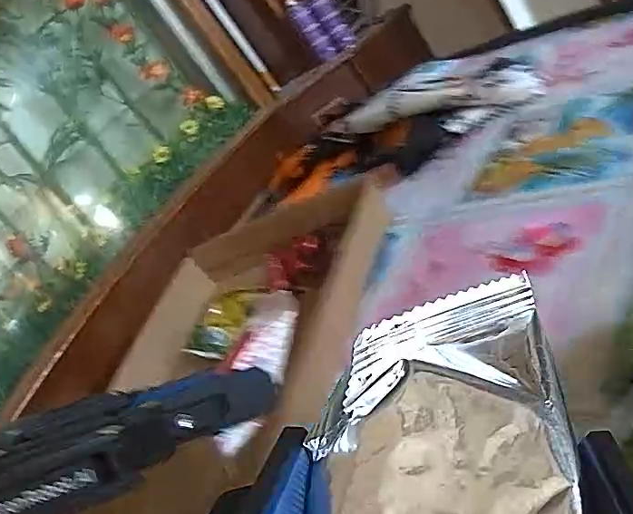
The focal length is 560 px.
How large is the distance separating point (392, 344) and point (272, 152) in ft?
4.55

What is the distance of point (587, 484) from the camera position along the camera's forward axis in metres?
0.09

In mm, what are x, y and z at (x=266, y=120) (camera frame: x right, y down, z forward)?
(-144, -366, 1471)

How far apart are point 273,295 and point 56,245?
0.96 meters

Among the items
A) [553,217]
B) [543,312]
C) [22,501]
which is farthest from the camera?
[553,217]

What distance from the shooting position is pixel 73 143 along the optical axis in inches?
48.34

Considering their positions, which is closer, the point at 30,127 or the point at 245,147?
the point at 30,127

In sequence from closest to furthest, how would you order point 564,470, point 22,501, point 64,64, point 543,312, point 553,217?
1. point 564,470
2. point 22,501
3. point 543,312
4. point 553,217
5. point 64,64

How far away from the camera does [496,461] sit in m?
0.09

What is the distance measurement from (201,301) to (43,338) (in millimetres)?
779

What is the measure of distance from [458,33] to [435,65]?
114.4 cm

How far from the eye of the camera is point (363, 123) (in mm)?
519

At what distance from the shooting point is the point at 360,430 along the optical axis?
109mm

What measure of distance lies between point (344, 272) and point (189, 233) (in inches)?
40.15

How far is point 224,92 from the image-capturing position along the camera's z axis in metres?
1.48

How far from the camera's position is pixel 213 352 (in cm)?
38.6

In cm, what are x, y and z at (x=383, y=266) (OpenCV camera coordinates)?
(4.4, 0.7, 36.8)

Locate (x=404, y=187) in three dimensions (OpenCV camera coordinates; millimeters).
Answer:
(71, -57, 449)

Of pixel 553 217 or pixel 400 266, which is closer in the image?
pixel 553 217

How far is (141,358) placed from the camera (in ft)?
1.41

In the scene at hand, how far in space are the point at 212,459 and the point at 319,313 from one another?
11.0 centimetres

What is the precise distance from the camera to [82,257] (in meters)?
1.18

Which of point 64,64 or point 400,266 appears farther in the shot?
point 64,64
